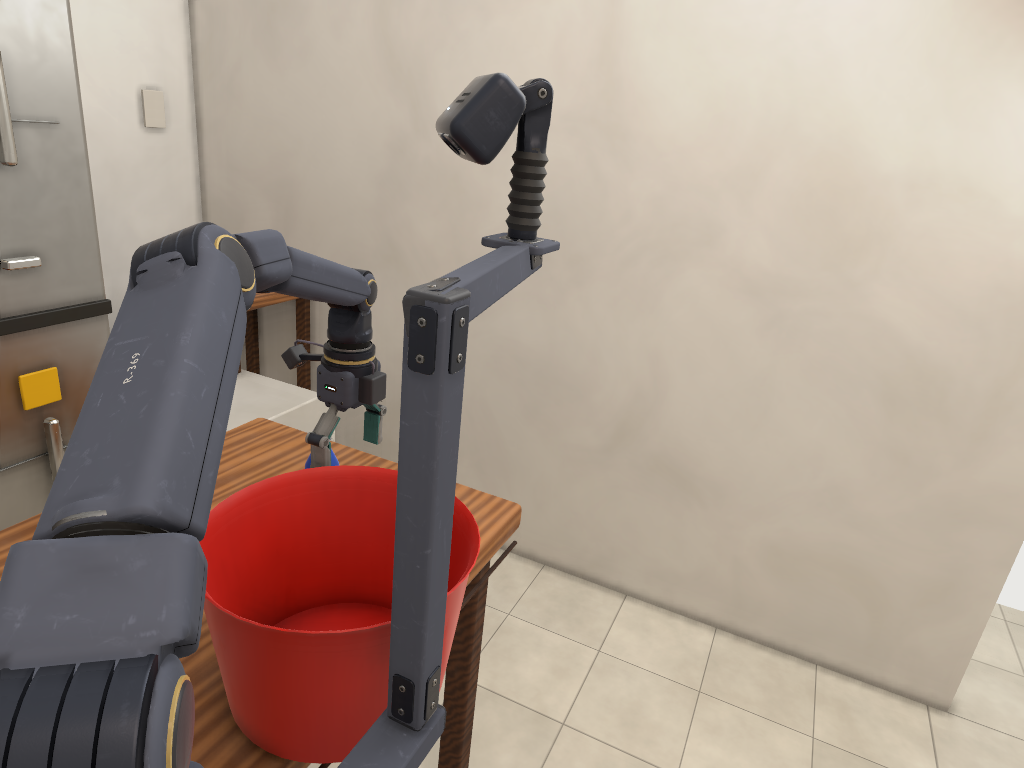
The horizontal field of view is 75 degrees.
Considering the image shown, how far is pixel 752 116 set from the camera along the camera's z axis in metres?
1.672

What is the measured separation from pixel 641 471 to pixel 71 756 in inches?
74.94

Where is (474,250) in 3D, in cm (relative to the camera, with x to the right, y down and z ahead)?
(-11.9, -42.5, 211.2)

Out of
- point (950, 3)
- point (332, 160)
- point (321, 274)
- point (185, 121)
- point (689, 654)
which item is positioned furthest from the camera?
point (185, 121)

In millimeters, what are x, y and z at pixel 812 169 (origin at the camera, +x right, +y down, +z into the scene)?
(747, -533, 1650)

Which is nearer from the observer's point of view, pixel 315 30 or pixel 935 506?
pixel 935 506

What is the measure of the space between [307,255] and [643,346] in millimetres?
1451

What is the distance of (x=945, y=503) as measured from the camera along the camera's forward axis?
1740 millimetres

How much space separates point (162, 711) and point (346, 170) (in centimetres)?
214.8

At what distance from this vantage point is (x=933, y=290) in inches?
63.57

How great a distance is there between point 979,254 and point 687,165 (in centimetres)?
71.9

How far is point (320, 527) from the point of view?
2.705ft

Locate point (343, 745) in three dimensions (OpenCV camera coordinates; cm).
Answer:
(-16.2, 34.8, 64.0)

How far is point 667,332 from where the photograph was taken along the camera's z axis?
1923 millimetres

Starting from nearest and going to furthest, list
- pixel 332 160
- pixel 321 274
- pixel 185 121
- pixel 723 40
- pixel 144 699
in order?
pixel 144 699, pixel 321 274, pixel 723 40, pixel 332 160, pixel 185 121

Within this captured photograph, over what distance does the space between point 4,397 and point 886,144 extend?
1.861 meters

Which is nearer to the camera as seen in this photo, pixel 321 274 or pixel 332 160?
pixel 321 274

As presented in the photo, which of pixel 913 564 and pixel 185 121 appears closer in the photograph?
pixel 913 564

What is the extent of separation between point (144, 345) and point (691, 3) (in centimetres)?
168.3

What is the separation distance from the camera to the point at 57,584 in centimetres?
32.6

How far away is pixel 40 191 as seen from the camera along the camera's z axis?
1.025 meters

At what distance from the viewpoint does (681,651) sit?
6.614 feet

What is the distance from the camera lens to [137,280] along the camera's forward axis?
1.568 feet
